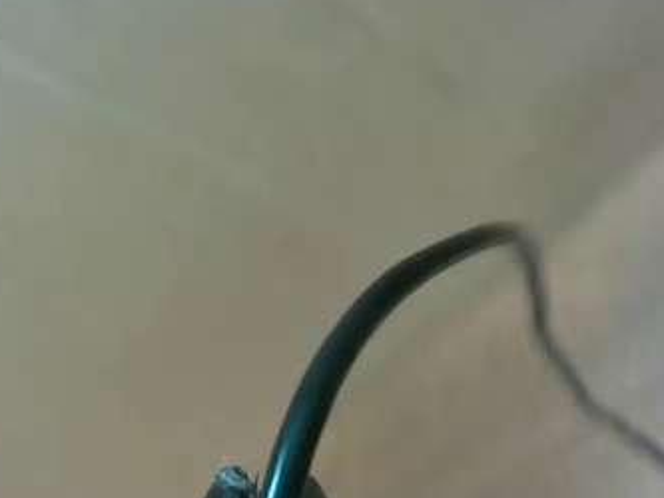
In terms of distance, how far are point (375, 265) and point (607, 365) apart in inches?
8.03

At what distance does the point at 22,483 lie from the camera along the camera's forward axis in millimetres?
712

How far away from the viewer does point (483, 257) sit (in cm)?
59.2

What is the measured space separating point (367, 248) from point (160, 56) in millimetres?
248

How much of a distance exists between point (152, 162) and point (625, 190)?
354mm

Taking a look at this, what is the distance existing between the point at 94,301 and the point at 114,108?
0.624 feet

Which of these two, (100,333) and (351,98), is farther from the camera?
(100,333)

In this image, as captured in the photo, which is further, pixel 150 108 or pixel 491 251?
pixel 491 251

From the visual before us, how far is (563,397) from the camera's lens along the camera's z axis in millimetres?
494

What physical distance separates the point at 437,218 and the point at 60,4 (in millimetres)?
336

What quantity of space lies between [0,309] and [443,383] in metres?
0.39

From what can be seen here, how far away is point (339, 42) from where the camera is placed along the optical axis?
42.5 centimetres

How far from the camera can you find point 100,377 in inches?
23.92

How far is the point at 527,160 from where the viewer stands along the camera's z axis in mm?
540

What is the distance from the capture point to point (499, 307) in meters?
0.56

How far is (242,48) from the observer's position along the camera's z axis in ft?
1.35

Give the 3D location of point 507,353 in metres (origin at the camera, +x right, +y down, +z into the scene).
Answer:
(0.144, 0.087, 0.544)

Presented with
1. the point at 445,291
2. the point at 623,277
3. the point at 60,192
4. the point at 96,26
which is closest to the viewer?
the point at 96,26

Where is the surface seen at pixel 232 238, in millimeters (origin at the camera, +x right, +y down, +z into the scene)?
(-81, -9, 521)

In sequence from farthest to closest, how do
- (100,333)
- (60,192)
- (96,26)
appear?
(100,333), (60,192), (96,26)

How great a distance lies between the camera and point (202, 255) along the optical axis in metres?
0.53

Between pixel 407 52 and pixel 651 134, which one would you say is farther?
pixel 651 134

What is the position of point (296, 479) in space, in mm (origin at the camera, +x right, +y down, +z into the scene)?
(-5, 29, 79)
